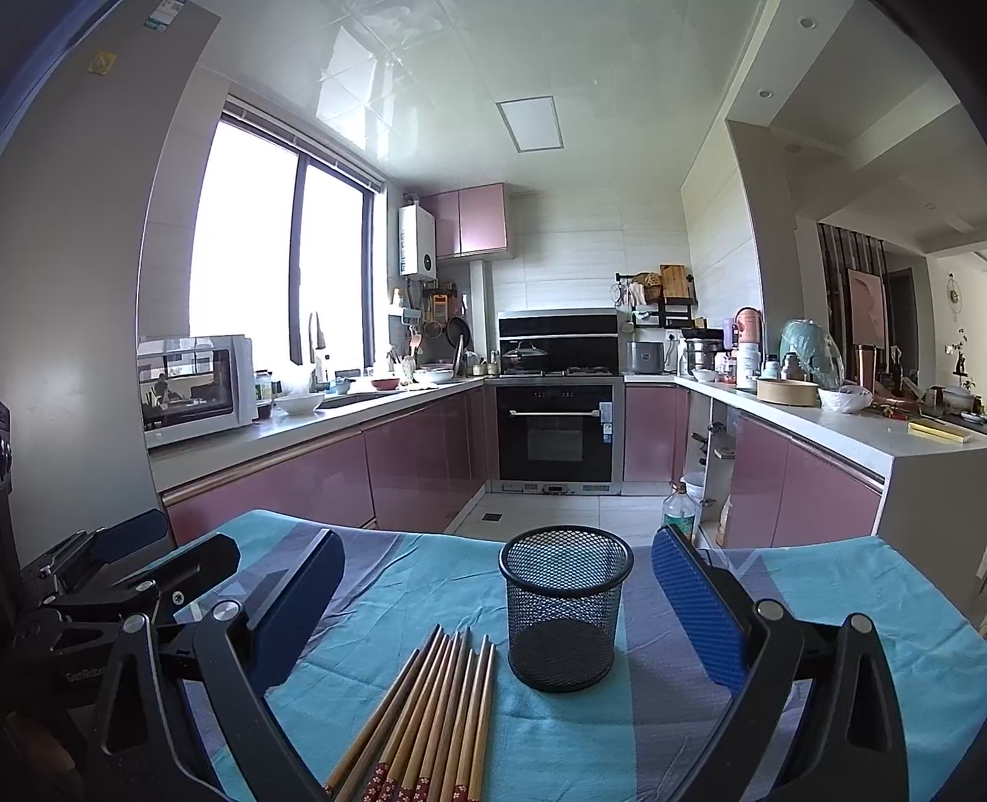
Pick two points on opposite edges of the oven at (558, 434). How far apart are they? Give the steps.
Real span ≈ 80.4 cm
Edges: (497, 434), (622, 436)
Span in the image = sqrt((622 - 497)^2 + (436 - 434)^2) = 125 px
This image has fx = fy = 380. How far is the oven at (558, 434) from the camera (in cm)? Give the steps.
Distance from the camera = focal length * real span / span in the image = 380 * 80.4 / 125 = 244.4 cm
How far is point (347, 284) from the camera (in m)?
2.107
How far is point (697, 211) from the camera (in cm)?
201.7
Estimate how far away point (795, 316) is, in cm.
130.7
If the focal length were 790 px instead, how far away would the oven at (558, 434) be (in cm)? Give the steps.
Distance from the camera = focal length * real span / span in the image = 790 * 80.4 / 125 = 508.1 cm
